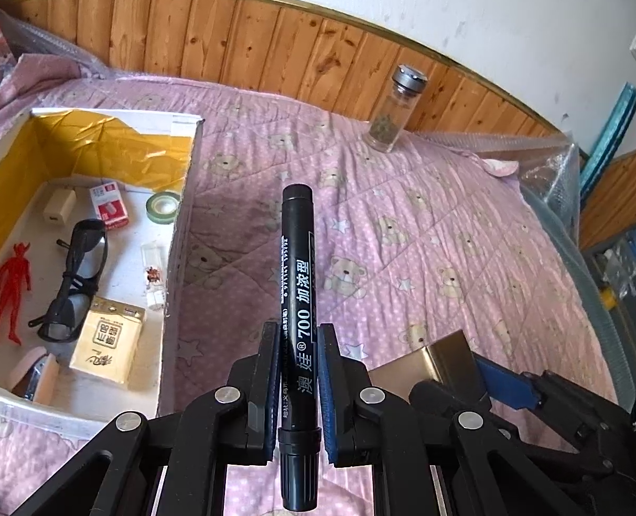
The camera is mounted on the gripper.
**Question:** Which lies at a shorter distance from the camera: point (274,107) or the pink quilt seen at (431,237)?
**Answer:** The pink quilt seen at (431,237)

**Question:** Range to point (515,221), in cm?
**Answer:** 68.4 centimetres

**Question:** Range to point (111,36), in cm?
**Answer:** 47.1 centimetres

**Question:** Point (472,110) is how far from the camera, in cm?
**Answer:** 72.9 centimetres

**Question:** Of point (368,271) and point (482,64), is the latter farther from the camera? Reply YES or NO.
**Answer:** YES

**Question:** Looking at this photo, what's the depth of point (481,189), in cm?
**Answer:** 72.0 centimetres

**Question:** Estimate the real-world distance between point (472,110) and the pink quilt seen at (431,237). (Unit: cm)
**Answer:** 47.3 centimetres

